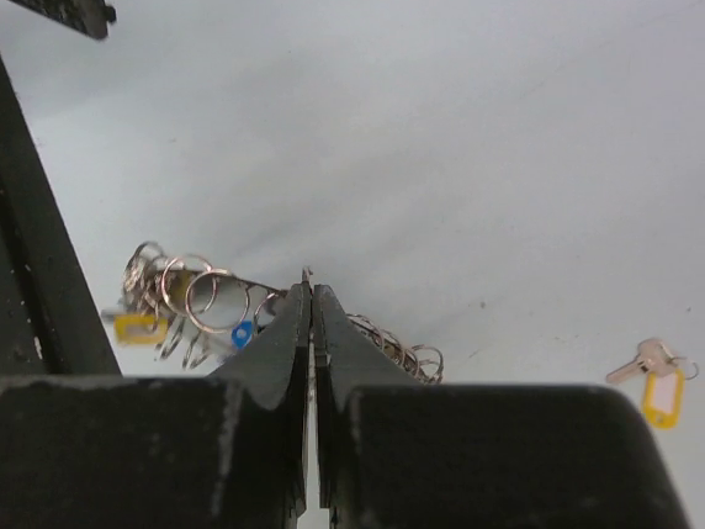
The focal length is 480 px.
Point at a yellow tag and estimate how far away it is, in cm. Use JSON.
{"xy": [662, 390], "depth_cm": 34.4}
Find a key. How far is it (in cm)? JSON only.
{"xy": [653, 359], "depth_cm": 35.1}
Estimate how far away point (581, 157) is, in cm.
40.1
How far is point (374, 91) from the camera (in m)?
0.41
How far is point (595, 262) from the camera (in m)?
0.37
